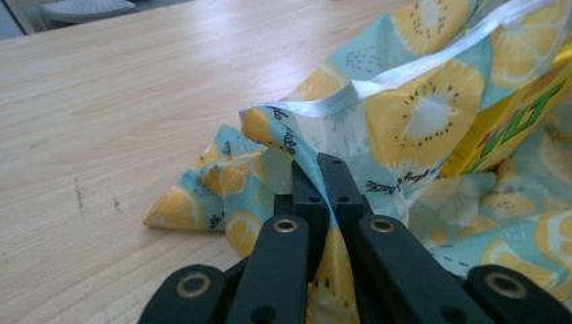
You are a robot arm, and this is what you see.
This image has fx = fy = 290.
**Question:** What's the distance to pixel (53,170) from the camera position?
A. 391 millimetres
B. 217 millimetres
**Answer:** B

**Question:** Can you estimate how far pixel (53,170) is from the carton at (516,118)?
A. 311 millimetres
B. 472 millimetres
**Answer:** A

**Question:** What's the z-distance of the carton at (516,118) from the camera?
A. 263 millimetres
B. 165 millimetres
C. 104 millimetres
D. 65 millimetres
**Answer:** B

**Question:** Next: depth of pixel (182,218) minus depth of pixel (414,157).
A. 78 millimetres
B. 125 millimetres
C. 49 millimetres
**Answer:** C

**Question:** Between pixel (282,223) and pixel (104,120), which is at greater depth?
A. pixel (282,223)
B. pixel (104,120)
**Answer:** B

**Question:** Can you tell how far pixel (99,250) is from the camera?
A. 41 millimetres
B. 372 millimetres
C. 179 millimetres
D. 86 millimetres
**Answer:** C

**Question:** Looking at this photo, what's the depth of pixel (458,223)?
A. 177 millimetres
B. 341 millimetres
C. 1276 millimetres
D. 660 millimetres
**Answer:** A

